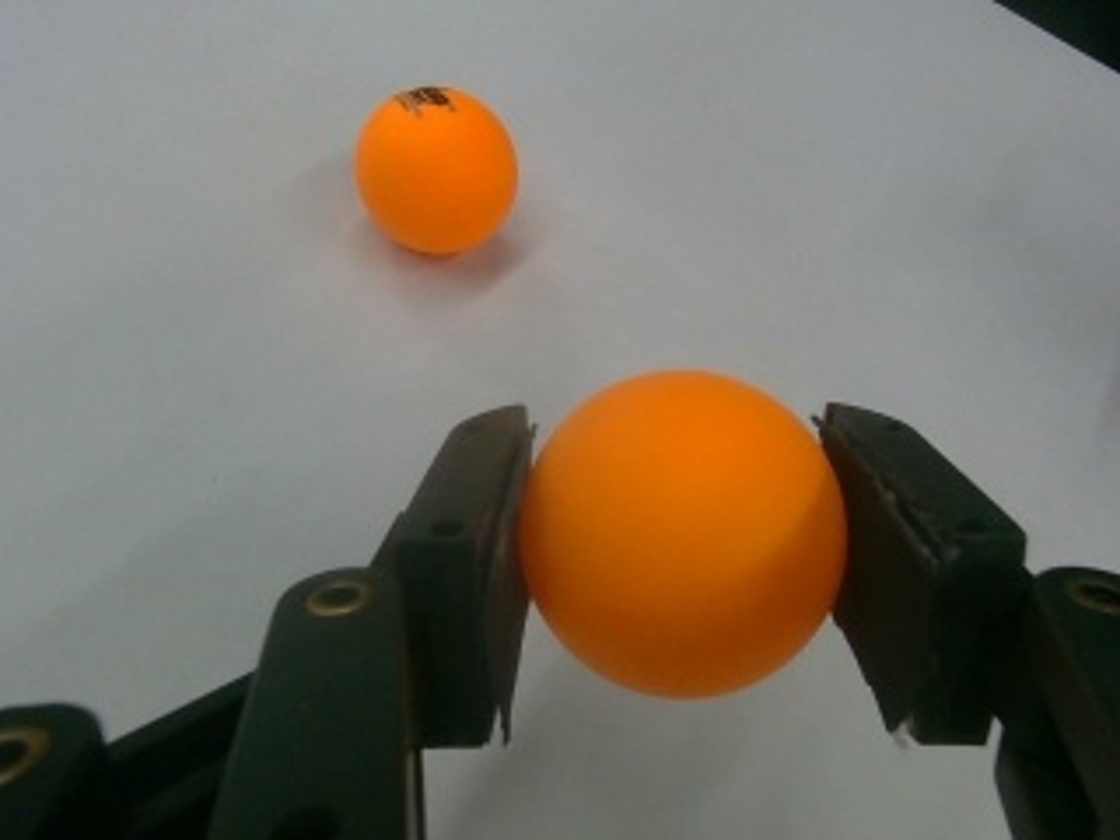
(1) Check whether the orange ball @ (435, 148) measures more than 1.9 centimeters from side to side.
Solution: Yes.
